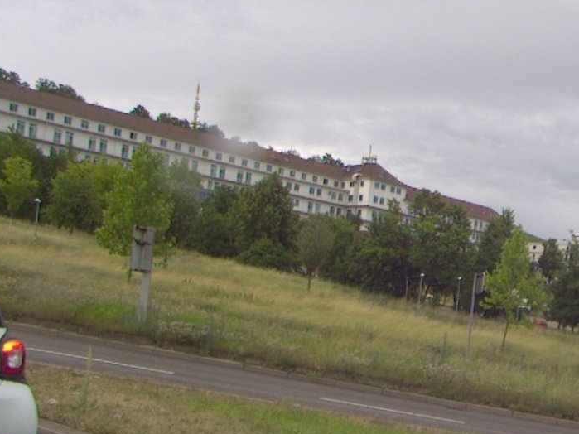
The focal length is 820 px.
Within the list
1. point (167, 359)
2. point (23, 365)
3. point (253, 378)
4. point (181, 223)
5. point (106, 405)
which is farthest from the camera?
point (181, 223)

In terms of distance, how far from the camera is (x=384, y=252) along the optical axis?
80.0 metres

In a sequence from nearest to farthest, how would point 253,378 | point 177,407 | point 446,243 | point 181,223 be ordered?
point 177,407 → point 253,378 → point 181,223 → point 446,243

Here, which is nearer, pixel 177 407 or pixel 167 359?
pixel 177 407

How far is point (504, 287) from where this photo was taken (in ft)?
147

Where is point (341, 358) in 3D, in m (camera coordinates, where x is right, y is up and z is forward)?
(1.35, -3.58, 21.84)

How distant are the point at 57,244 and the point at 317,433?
199 feet

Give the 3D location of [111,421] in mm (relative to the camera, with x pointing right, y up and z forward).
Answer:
(-1800, -2040, 8914)

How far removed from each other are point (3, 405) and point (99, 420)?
3.17 meters

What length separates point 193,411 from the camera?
11.1 meters

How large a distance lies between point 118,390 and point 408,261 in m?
68.2

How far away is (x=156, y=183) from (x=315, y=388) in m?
29.3

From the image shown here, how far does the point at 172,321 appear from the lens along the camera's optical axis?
23103 millimetres

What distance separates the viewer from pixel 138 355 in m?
20.4

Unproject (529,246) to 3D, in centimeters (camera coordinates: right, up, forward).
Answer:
(1316, -140, 4409)

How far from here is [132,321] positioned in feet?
73.8

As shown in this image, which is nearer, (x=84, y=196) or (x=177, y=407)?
(x=177, y=407)

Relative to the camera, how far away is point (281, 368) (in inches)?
822

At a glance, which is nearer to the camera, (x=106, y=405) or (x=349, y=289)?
(x=106, y=405)

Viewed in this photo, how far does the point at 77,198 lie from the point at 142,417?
75.1 m

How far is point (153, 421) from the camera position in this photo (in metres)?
9.31

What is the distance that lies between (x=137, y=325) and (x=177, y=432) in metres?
14.0

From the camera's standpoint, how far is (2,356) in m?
5.93
